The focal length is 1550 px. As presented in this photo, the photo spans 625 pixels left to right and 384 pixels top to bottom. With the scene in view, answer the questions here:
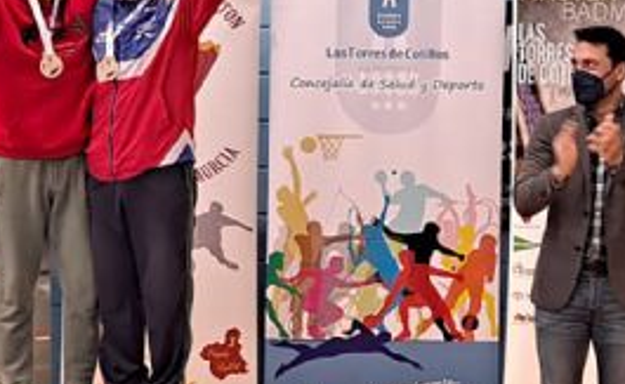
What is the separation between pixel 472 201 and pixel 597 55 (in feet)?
6.24

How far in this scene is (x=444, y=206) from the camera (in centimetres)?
634

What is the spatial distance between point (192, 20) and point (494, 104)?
2.18 m

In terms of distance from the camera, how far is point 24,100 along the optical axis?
4602 mm

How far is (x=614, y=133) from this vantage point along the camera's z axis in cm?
440

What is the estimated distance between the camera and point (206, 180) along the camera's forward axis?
630cm

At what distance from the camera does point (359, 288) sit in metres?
6.35

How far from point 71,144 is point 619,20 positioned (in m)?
2.61

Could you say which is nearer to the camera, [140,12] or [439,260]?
[140,12]

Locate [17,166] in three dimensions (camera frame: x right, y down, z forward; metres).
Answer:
(-0.89, -0.08, 4.62)

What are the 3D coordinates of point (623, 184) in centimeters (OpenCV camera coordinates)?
(88, -2, 450)

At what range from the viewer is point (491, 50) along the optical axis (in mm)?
6345

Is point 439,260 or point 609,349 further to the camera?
point 439,260

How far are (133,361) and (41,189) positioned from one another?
0.59 meters

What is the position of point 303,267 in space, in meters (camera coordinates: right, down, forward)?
(-0.04, 0.31, 6.33)

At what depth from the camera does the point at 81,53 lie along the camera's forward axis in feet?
15.1

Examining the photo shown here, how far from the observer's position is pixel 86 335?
4.71 m

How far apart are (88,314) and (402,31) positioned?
2.17 meters

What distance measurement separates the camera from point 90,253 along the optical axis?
4.65 metres

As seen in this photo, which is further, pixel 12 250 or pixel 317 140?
pixel 317 140

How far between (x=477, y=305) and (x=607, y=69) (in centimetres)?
202
